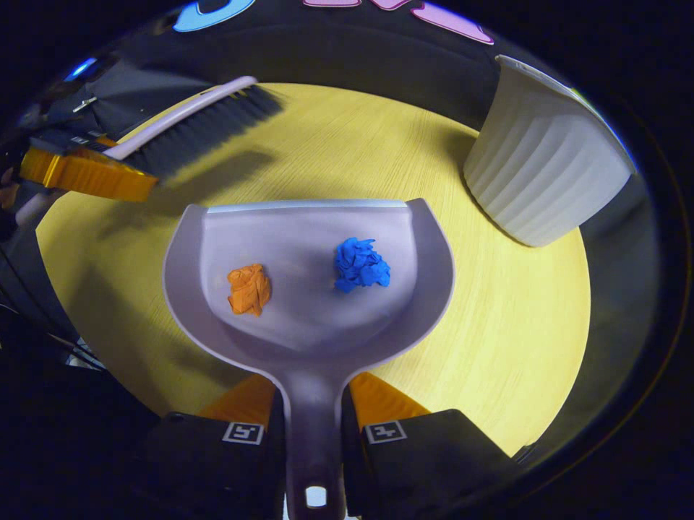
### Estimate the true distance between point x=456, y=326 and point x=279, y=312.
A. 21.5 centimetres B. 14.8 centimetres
B

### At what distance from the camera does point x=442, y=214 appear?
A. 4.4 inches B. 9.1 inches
B

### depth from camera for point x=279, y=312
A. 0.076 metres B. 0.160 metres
B

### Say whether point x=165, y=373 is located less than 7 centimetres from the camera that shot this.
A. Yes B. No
B

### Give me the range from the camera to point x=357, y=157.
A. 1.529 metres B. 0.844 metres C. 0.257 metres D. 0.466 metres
C

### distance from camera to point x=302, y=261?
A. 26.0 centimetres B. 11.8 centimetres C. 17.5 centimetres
C

